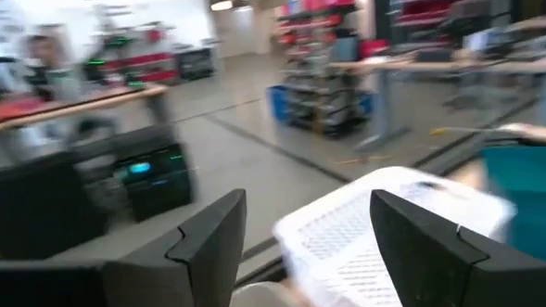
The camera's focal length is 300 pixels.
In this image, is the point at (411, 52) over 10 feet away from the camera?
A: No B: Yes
A
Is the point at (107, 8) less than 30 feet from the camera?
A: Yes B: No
A
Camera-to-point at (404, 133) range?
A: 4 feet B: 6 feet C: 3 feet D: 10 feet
D
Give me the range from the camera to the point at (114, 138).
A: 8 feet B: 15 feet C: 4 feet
A
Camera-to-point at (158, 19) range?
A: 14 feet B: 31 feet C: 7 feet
A
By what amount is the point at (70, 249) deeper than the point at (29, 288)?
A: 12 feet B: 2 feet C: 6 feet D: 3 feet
C
